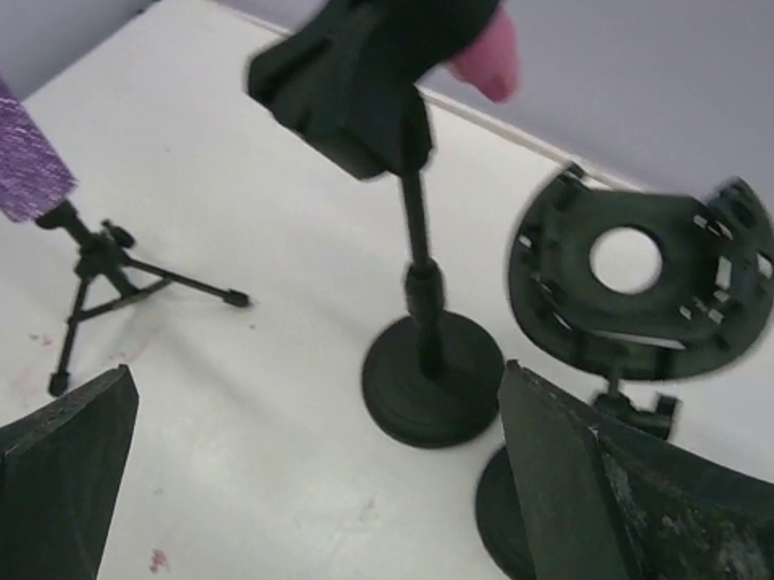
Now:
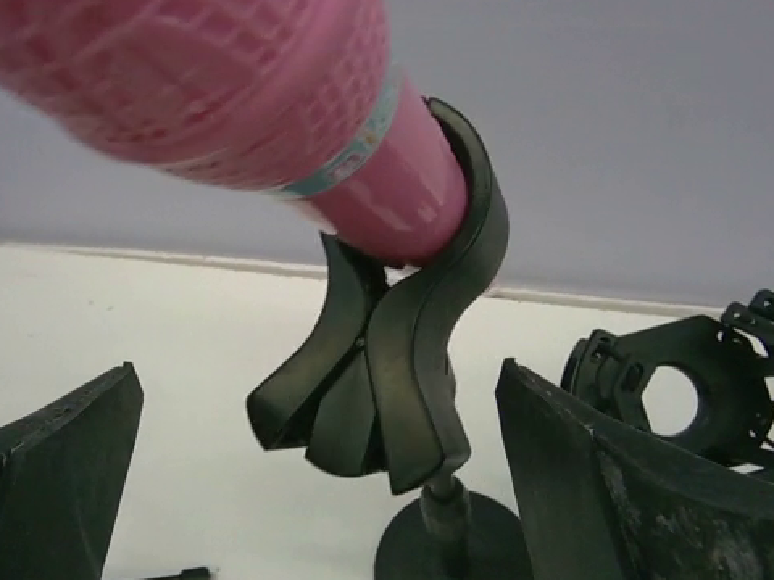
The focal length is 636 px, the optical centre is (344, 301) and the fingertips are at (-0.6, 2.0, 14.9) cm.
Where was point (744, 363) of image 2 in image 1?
[706, 242]
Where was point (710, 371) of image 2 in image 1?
[674, 246]
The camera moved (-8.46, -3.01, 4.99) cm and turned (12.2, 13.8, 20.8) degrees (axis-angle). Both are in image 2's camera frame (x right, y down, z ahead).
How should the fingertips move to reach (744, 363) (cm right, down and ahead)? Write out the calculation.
Match in image 1: (706, 242)
Lens distortion: small
Corrected for the turn = (706, 242) rotated by (-12.2, -13.8, -20.8) degrees = (508, 289)
Parallax in x = 508 - 744 = -236 px
Pixels from centre = 508 - 344 = 164 px
Depth = (focal length · move right - pixels from centre · move ahead) / parallax = (636 · (-8.46) - 164 · 4.99) / (-236) = (-5380.56 - 818.36) / (-236) = -6198.92 / (-236) = 26.3 cm
Right of the camera ≈ 16.8 cm
Down from the camera ≈ 2.6 cm
From the fingertips = (right, down, depth) - fingertips = (16.8, 2.6, 26.3) - (-0.6, 2.0, 14.9) = (17.4, 0.6, 11.4) cm
Between the fingers? no
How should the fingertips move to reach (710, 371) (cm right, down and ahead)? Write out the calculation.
Match in image 1: (674, 246)
Lens distortion: small
Corrected for the turn = (674, 246) rotated by (-12.2, -13.8, -20.8) degrees = (485, 301)
Parallax in x = 485 - 710 = -225 px
Pixels from centre = 485 - 344 = 141 px
Depth = (focal length · move right - pixels from centre · move ahead) / parallax = (636 · (-8.46) - 141 · 4.99) / (-225) = (-5380.56 - 703.59) / (-225) = -6084.15 / (-225) = 27.0 cm
Right of the camera ≈ 15.7 cm
Down from the camera ≈ 3.0 cm
From the fingertips = (right, down, depth) - fingertips = (15.7, 3.0, 27.0) - (-0.6, 2.0, 14.9) = (16.3, 1.0, 12.1) cm
Between the fingers? no
